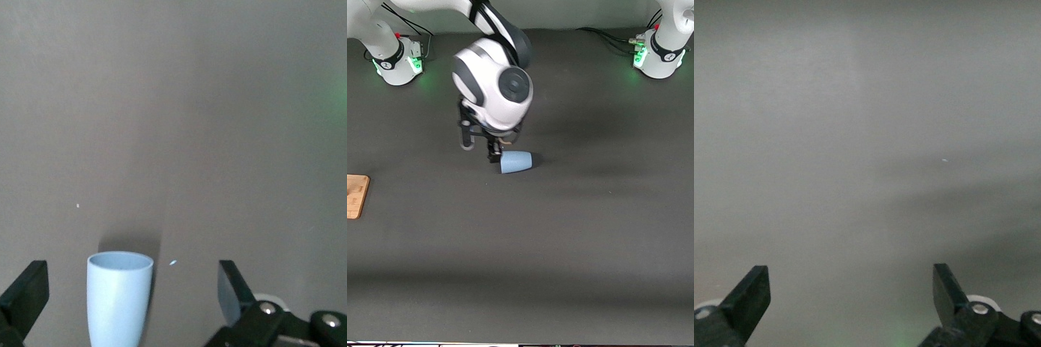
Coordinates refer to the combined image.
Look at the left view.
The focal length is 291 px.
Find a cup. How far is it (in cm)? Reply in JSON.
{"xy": [118, 296], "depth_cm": 30.5}
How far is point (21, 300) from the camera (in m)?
0.121
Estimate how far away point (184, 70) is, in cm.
43.2
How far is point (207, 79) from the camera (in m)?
0.437
